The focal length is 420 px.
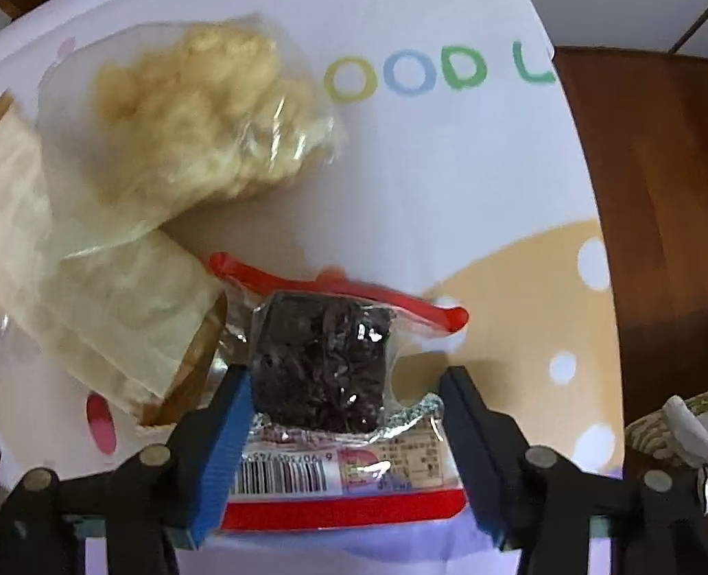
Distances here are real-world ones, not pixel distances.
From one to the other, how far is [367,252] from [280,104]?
5.2 centimetres

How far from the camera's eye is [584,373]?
122mm

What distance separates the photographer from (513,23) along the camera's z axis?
134mm

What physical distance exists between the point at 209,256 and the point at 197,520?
8.8cm

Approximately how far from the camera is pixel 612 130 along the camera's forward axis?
2.601 feet

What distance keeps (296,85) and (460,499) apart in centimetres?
13.5

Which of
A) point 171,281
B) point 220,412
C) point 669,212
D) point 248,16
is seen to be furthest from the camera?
point 669,212

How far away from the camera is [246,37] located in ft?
0.339

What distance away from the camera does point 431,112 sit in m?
0.132

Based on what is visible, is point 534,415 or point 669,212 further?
point 669,212

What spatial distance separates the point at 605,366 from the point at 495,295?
0.047 meters

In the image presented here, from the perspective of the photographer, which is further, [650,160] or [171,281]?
[650,160]

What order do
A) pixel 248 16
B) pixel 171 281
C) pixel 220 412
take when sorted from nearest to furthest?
pixel 220 412 → pixel 171 281 → pixel 248 16

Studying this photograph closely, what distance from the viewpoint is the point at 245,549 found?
0.124m

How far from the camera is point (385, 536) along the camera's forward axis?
0.122 m

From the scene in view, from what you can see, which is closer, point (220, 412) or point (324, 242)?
point (220, 412)

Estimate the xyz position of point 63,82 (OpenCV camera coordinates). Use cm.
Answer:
(-13.7, -9.5, 14.5)

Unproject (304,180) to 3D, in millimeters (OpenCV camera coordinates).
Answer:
(-16, -35, 133)

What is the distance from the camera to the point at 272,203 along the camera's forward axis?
13.3 centimetres

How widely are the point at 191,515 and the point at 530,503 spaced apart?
0.203 feet

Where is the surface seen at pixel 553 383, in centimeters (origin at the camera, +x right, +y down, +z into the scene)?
(6.4, 3.2, 12.2)

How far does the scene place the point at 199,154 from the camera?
10.2cm

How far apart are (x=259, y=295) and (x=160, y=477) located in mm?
65
